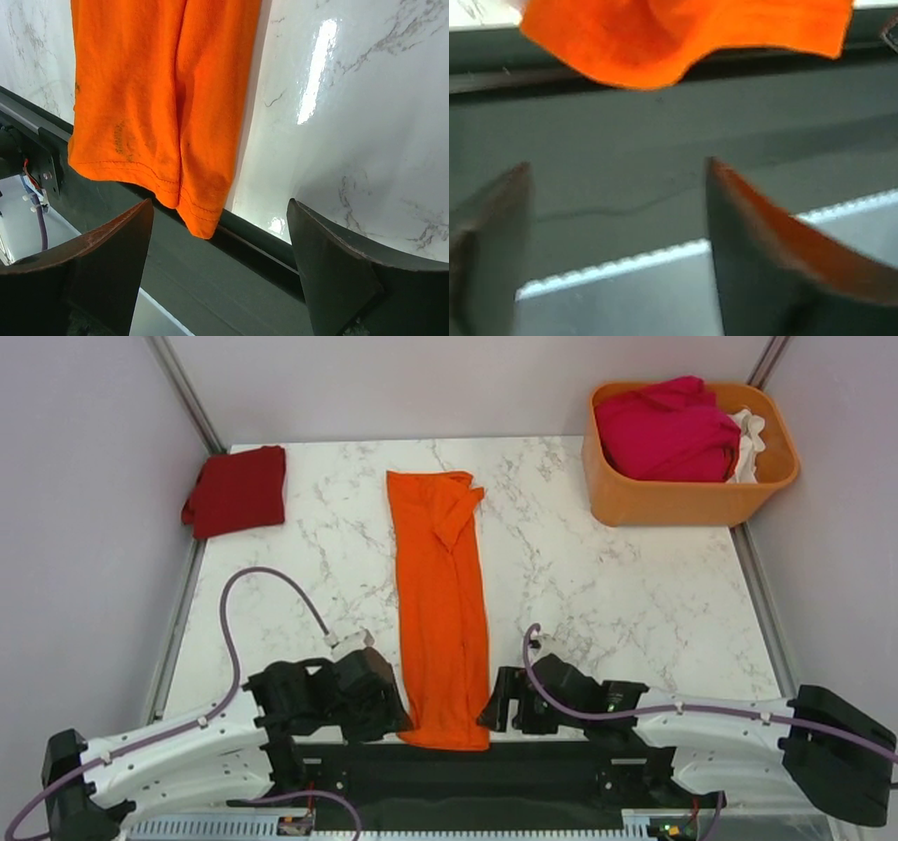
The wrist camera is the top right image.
Relative to the gripper, the dark rail at (586, 123) is on the left.
The dark rail at (586, 123) sits 24 cm from the camera.
